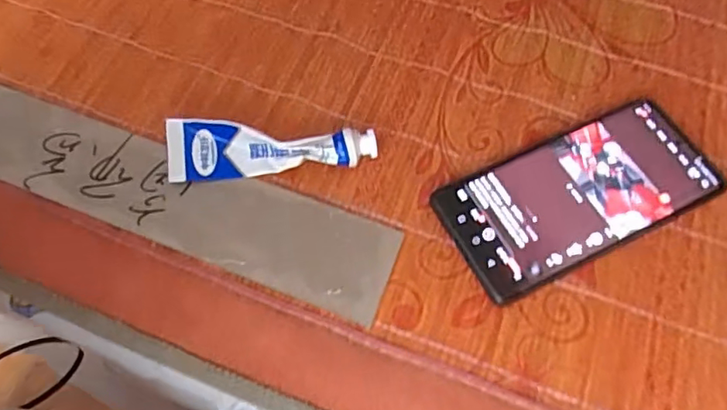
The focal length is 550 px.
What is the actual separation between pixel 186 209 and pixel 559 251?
0.705ft

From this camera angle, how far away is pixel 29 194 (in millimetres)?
317

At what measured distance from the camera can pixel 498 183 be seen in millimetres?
330

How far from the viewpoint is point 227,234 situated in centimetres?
31.3

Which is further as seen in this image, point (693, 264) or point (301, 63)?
point (301, 63)

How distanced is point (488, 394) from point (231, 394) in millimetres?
133

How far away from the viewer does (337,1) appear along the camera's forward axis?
1.325 feet

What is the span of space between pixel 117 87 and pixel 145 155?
0.208 ft

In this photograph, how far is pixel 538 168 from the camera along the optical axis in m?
0.34

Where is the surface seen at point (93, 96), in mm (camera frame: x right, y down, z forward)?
(-182, -73, 355)

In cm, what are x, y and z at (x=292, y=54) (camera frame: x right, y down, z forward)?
(-5.0, -10.5, 37.9)

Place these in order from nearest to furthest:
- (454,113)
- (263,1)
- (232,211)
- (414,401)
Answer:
(414,401), (232,211), (454,113), (263,1)

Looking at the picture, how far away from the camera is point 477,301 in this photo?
30.7 centimetres

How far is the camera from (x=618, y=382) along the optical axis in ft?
0.96

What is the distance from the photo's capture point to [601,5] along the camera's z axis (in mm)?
418

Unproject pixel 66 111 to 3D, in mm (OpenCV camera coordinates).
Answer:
(-195, -61, 345)

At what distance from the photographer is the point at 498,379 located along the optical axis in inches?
11.37

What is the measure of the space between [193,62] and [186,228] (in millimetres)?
129

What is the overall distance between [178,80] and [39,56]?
10.2 centimetres

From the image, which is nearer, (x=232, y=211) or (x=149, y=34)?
(x=232, y=211)

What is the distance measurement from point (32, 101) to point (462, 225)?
0.29 metres

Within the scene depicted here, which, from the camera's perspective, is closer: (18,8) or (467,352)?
(467,352)

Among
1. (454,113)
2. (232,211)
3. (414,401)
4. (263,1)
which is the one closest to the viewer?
(414,401)
